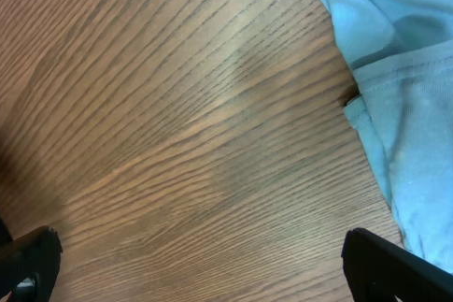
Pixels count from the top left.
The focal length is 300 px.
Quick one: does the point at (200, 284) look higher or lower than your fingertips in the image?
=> Lower.
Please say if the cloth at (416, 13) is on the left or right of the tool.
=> Right.
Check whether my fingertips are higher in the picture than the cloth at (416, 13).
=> No.
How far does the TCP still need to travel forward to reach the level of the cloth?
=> About 11.7 centimetres.
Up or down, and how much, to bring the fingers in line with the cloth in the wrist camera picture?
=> Up by 6.1 centimetres.
